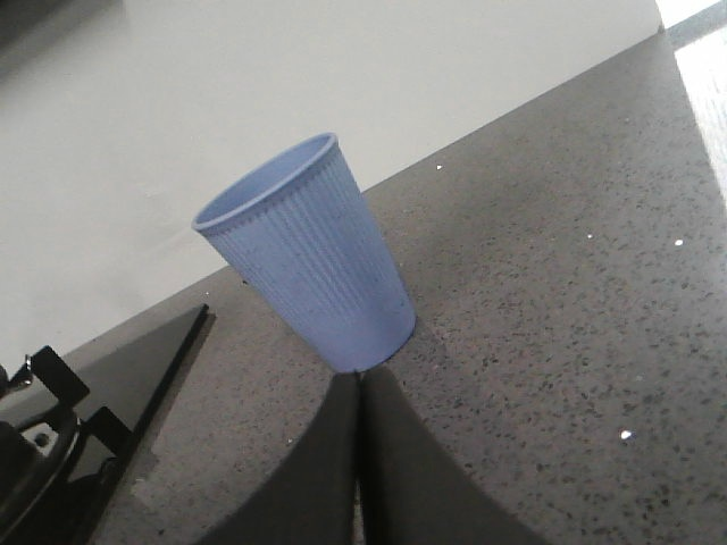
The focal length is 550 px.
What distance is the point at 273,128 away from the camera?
548 mm

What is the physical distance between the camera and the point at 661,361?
19.1 cm

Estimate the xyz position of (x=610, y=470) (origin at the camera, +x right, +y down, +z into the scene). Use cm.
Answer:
(7.2, 6.2, 16.7)

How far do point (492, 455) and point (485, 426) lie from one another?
0.049 feet

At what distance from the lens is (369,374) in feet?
0.35

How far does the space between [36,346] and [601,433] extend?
0.67m

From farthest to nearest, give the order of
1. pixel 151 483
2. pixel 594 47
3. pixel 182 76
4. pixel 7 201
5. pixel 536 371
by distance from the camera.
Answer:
pixel 7 201 → pixel 182 76 → pixel 594 47 → pixel 151 483 → pixel 536 371

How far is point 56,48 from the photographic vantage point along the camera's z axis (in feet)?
1.72

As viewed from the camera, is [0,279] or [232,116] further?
[0,279]

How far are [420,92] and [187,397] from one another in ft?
1.11

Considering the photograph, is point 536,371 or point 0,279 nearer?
point 536,371

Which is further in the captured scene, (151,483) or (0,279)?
(0,279)

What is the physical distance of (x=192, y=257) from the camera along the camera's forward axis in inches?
23.81

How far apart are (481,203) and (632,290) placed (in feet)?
0.55

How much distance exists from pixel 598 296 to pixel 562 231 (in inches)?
2.66

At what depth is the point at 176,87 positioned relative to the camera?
53.5 cm

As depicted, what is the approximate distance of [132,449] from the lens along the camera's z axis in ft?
1.15

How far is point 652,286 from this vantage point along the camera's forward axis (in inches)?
8.82

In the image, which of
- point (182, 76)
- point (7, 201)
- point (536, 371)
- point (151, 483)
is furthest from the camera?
point (7, 201)

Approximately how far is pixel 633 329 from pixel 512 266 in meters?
0.09

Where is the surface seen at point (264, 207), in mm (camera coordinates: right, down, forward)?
(-43, -22, 231)

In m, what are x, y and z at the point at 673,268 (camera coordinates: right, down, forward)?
(0.124, 0.003, 0.227)

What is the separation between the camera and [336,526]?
0.198 feet
